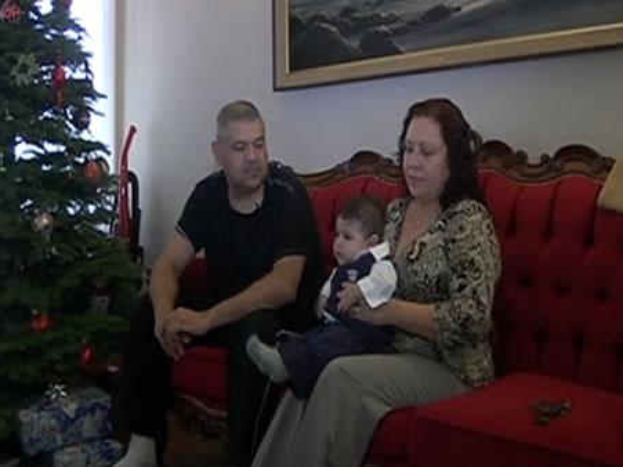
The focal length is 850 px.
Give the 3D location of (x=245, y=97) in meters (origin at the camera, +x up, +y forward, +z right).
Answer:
(0.65, 4.05, -0.32)

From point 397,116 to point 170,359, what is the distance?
4.35 feet

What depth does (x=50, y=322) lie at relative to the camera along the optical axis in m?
3.11

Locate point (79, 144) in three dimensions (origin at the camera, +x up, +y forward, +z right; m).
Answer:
(0.35, 3.26, -0.90)

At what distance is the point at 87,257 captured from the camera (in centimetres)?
327

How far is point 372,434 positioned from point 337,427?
0.09 meters

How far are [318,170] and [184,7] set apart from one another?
1294mm

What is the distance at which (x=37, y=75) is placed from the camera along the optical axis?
3.16m

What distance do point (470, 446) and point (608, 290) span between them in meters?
0.73

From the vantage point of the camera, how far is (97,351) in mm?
3254

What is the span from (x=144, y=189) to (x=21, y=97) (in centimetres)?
151

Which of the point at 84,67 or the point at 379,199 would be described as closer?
the point at 379,199

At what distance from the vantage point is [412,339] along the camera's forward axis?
93.4 inches

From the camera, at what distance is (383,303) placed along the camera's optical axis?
7.60 feet

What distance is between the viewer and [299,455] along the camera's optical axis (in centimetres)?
221

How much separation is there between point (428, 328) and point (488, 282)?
198 mm

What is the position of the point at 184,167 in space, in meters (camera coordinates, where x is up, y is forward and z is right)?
(0.34, 4.36, -0.66)

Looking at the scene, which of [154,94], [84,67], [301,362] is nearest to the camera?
[301,362]

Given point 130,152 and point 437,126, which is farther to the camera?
point 130,152

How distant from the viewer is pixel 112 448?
3.12 m

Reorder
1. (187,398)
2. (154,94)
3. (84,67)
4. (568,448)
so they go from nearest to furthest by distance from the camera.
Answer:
(568,448) < (187,398) < (84,67) < (154,94)

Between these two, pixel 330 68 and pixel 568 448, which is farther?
pixel 330 68

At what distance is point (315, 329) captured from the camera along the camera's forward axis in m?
2.46
